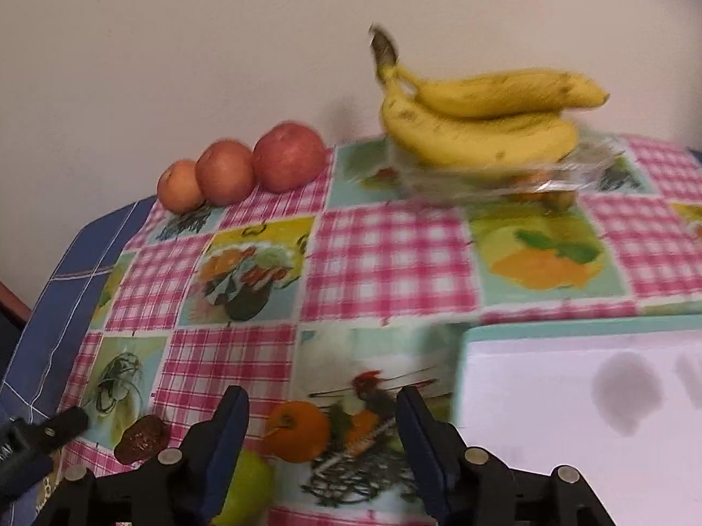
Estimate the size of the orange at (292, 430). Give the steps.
True span ≈ 3.5 cm
Opposite edges: (265, 427), (329, 436)
Span in the image = √((329 − 265)² + (436 − 427)²) = 65 px
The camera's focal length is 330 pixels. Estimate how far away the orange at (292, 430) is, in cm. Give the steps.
Depth = focal length × true span / span in the image = 330 × 3.5 / 65 = 17.8 cm
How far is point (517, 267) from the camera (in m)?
0.19
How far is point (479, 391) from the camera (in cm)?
16.2
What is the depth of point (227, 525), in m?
0.15
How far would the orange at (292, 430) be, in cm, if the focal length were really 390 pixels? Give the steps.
Depth = focal length × true span / span in the image = 390 × 3.5 / 65 = 21.0 cm
